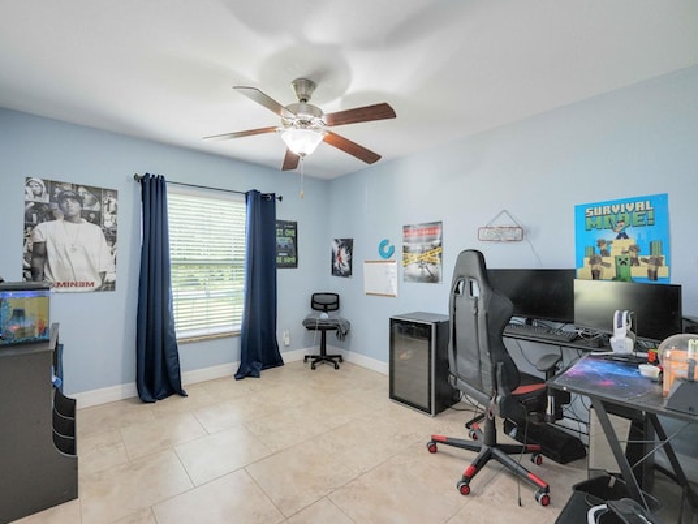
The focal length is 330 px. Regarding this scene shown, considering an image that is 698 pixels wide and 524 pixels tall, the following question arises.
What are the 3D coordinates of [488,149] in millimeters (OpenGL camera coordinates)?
(1264, 1032, -3129)

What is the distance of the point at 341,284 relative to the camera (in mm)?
4614

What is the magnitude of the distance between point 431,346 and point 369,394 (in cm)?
87

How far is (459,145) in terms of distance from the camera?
3344mm

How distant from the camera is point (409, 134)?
10.4 ft

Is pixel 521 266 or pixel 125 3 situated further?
pixel 521 266

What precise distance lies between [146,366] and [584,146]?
4.18 m

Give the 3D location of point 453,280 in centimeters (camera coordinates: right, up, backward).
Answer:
(67, -12, -219)

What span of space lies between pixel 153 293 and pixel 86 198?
103 cm

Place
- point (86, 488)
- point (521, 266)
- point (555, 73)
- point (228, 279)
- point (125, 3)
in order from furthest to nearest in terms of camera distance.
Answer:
1. point (228, 279)
2. point (521, 266)
3. point (555, 73)
4. point (86, 488)
5. point (125, 3)

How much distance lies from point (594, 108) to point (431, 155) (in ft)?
4.50

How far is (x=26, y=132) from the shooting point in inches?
99.6

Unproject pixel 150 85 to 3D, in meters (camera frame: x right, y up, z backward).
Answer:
(-1.39, 1.23, -2.19)

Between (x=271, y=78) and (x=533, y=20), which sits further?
(x=271, y=78)

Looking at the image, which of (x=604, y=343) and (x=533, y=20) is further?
(x=604, y=343)

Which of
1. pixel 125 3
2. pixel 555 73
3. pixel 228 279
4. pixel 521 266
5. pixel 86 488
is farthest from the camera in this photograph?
pixel 228 279

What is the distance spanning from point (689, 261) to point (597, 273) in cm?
46

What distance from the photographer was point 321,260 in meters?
4.70

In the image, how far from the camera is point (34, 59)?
73.3 inches

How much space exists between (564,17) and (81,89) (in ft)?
9.86

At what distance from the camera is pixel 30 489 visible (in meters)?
1.60

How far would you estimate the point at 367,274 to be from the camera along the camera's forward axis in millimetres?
4250

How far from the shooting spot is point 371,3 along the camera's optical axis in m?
1.56
